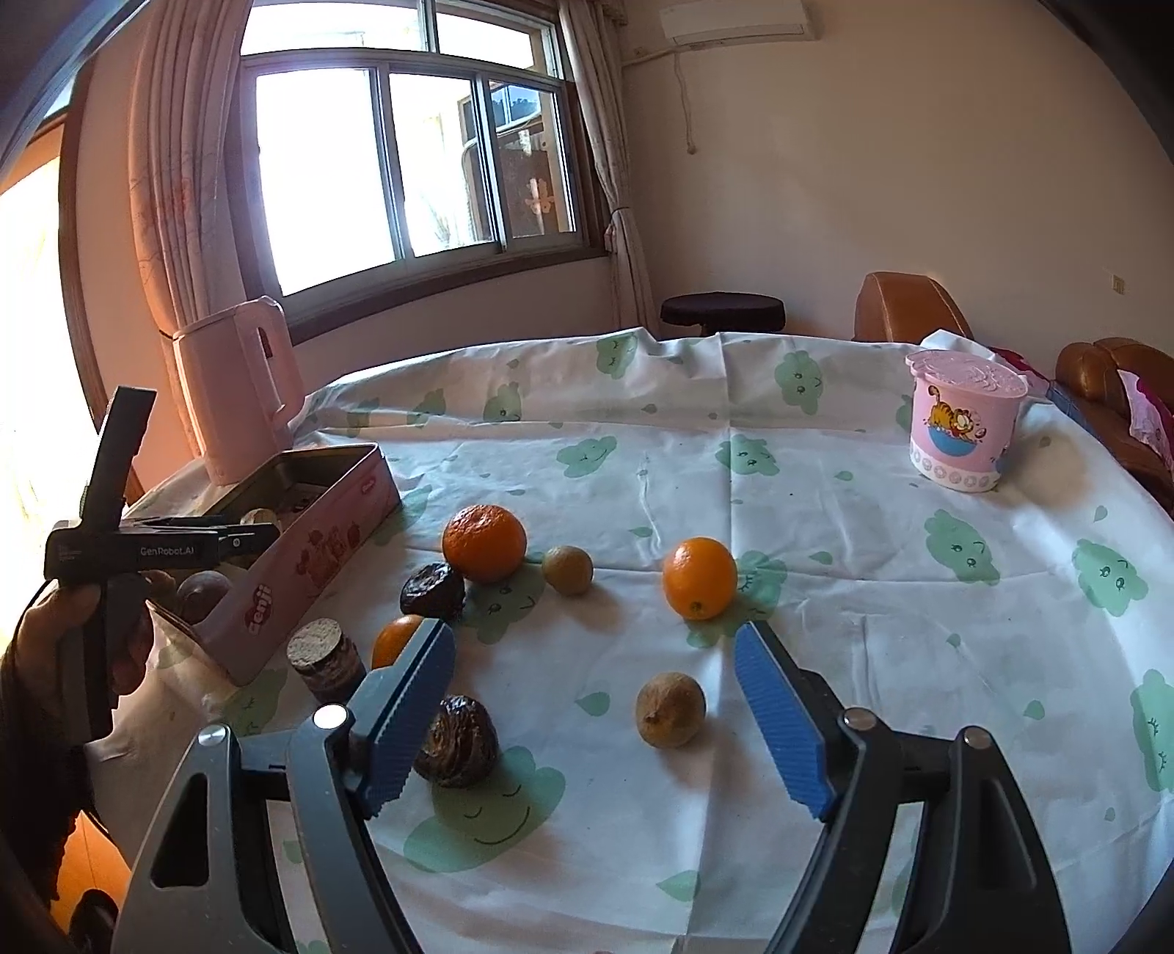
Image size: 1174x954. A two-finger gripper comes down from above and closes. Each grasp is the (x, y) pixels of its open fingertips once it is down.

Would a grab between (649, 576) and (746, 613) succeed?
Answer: Yes

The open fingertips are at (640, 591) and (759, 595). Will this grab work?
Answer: Yes

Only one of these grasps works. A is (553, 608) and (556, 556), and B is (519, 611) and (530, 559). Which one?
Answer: A

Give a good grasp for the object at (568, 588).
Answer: [[528, 616], [607, 545]]

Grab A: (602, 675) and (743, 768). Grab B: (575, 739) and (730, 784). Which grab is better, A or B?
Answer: A

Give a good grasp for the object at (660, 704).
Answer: [[608, 718], [732, 716]]

